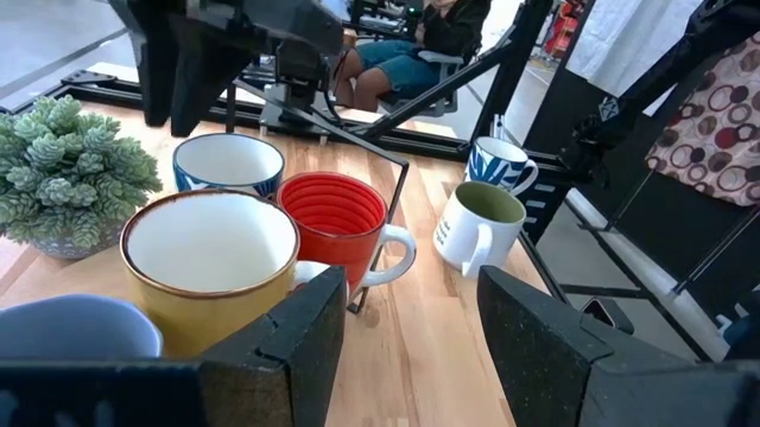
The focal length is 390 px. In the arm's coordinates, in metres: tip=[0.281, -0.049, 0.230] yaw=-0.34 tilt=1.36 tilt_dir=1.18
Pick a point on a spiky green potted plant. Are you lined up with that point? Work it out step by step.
Spiky green potted plant: at (77, 172)
Where the gripper would land if lowered straight down: below the image
Offset right in the image ≈ -0.255 m
Offset up in the image ≈ 0.216 m
Image right, in the arm's axes = (cos(yaw), sin(yaw)) = (cos(-0.34), sin(-0.34)) = (0.943, -0.333)
Image up, in the arm's axes = (-sin(yaw), cos(yaw)) = (0.333, 0.943)
Move = offset right × image right + offset up × image up = -0.255 × (0.943, -0.333) + 0.216 × (0.333, 0.943) = (-0.169, 0.289) m
Goal = tip + move = (0.281, -0.049) + (-0.169, 0.289) = (0.112, 0.240) m
Distance to move = √((-0.169)² + 0.289²) = 0.335 m
Lined up (within 0.02 m)? 0.335 ≥ 0.02, so no
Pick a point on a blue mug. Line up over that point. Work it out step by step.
Blue mug: at (222, 160)
Where the gripper would land if lowered straight down: below the image
Offset right in the image ≈ -0.127 m
Offset up in the image ≈ 0.210 m
Image right, in the arm's axes = (cos(yaw), sin(yaw)) = (cos(-0.34), sin(-0.34)) = (0.943, -0.333)
Image up, in the arm's axes = (-sin(yaw), cos(yaw)) = (0.333, 0.943)
Move = offset right × image right + offset up × image up = -0.127 × (0.943, -0.333) + 0.210 × (0.333, 0.943) = (-0.050, 0.240) m
Goal = tip + move = (0.281, -0.049) + (-0.050, 0.240) = (0.231, 0.191) m
Distance to move = √((-0.050)² + 0.240²) = 0.245 m
Lined up before the move (within 0.02 m)? 0.245 ≥ 0.02, so no
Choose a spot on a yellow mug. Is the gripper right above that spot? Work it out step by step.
Yellow mug: at (209, 241)
Where the gripper would land if lowered straight down: below the image
Offset right in the image ≈ -0.097 m
Offset up in the image ≈ 0.101 m
Image right, in the arm's axes = (cos(yaw), sin(yaw)) = (cos(-0.34), sin(-0.34)) = (0.943, -0.333)
Image up, in the arm's axes = (-sin(yaw), cos(yaw)) = (0.333, 0.943)
Move = offset right × image right + offset up × image up = -0.097 × (0.943, -0.333) + 0.101 × (0.333, 0.943) = (-0.058, 0.128) m
Goal = tip + move = (0.281, -0.049) + (-0.058, 0.128) = (0.223, 0.079) m
Distance to move = √((-0.058)² + 0.128²) = 0.141 m
Lined up (within 0.02 m)? 0.141 ≥ 0.02, so no
